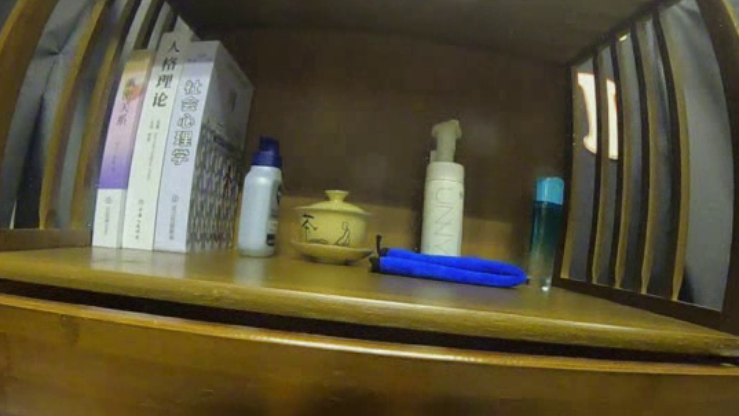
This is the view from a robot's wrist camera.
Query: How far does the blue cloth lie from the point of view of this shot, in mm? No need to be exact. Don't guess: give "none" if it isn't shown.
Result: Approximately 407mm.
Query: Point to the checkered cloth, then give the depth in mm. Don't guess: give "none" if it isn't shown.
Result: none
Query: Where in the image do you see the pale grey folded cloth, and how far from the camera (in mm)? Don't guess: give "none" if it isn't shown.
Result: none
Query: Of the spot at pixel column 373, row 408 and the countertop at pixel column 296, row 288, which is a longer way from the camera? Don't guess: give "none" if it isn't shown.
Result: That would be the countertop at pixel column 296, row 288.
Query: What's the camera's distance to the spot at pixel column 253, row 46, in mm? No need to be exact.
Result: Roughly 597mm from the viewpoint.
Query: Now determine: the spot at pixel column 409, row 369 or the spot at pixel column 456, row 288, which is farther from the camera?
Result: The spot at pixel column 456, row 288 is the more distant one.
